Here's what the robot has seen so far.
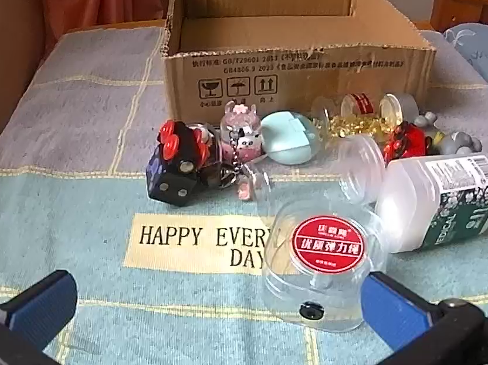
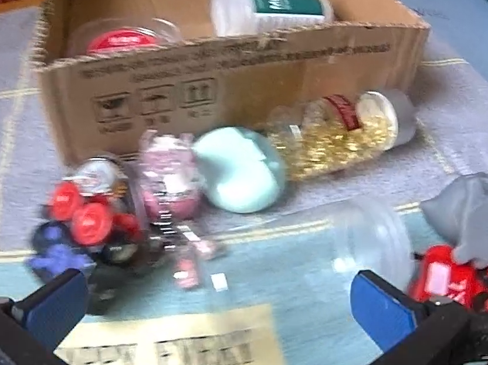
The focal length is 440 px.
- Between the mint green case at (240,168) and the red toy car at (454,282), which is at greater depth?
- The mint green case.
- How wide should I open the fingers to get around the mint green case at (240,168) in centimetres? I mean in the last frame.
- Roughly 4.8 cm.
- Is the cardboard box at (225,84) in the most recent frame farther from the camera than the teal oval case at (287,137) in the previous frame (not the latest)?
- No.
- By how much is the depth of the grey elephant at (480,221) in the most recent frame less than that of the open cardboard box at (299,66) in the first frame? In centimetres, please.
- 18.4 cm.
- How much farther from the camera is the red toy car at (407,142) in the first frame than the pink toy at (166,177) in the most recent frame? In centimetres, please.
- 9.0 cm.
